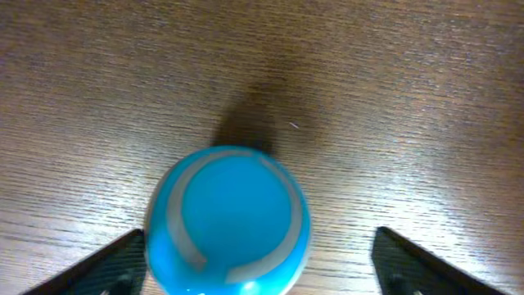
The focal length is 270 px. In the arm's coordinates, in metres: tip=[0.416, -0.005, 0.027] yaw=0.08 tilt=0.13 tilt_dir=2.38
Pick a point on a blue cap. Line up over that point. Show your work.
Blue cap: at (228, 226)
Going straight down, the gripper lands at: (260, 242)
Gap right in the image ~ -0.008 m
Gap up in the image ~ 0.017 m
Image right, in the arm's axes = (cos(yaw), sin(yaw)) = (cos(0.08), sin(0.08)) = (0.997, 0.080)
Image up, in the arm's axes = (-sin(yaw), cos(yaw)) = (-0.080, 0.997)
Move = gap right * image right + gap up * image up = -0.008 * (0.997, 0.080) + 0.017 * (-0.080, 0.997) = (-0.009, 0.016) m
Goal = tip + move = (0.416, -0.005) + (-0.009, 0.016) = (0.407, 0.011) m
Distance to move = sqrt((-0.009)**2 + 0.016**2) = 0.018 m
Already lined up (within 0.02 m)? 0.018 < 0.02, so yes
